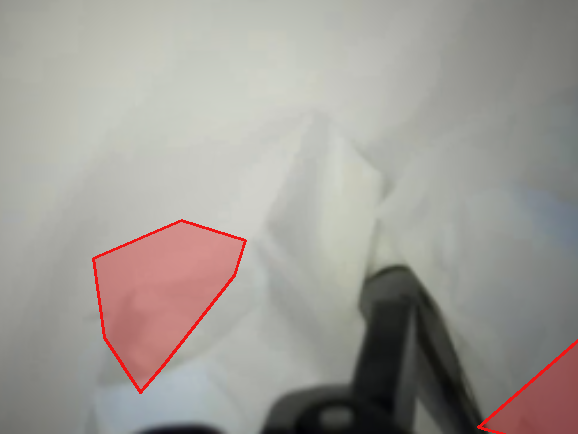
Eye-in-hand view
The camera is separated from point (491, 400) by 0.227 m.
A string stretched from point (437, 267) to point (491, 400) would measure 0.040 m.
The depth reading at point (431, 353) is 0.226 m.
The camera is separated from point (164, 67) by 0.234 m.
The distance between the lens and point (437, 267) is 0.220 m.
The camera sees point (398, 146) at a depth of 0.232 m.
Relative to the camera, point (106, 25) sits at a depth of 0.234 m.
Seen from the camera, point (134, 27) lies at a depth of 0.233 m.
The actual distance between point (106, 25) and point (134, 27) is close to 0.007 m.
